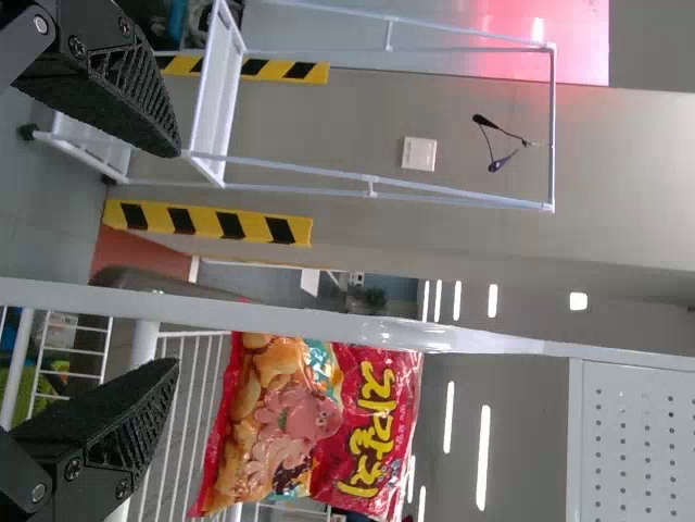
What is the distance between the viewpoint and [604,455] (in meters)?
0.43

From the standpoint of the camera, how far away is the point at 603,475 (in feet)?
1.40

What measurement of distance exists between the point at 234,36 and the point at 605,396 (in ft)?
5.10

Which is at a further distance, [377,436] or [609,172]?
[609,172]

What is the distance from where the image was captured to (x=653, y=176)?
4.976 feet

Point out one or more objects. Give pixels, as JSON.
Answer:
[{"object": "wall panel", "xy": [434, 34]}]

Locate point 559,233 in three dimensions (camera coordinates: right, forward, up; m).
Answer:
(0.761, 1.517, 0.084)

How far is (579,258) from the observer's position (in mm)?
1503

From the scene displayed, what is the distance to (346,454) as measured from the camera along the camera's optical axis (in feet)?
1.41

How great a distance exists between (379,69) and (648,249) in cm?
117.8

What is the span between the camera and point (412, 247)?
1.53 m

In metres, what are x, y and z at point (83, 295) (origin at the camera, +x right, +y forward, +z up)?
(-0.186, 0.299, -0.027)

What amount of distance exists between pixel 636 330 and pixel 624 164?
4.516 ft

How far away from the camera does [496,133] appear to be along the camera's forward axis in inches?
58.12

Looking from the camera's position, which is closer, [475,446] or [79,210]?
[79,210]

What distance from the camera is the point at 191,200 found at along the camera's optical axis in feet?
5.02

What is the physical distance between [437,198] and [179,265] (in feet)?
3.89

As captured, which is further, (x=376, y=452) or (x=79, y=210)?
(x=79, y=210)
